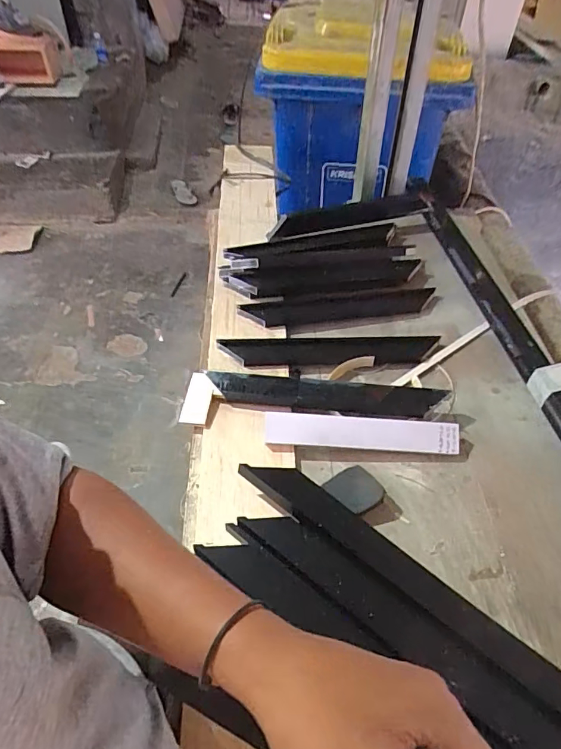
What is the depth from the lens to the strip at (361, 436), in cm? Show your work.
Edges: (263, 426), (460, 440)
Actual span across the view ≈ 27.8 cm
Apparent span = √((460 − 263)² + (440 − 426)²) = 197 px
Focal length ≈ 460 px
Depth = focal length × actual span ÷ apparent span = 460 × 27.8 ÷ 197 = 64.9 cm
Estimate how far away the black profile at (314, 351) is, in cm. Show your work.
Edges: (220, 350), (439, 345)
Actual span across the view ≈ 36.2 cm
Apparent span = √((439 − 220)² + (350 − 345)²) = 219 px
Depth = focal length × actual span ÷ apparent span = 460 × 36.2 ÷ 219 = 76.0 cm
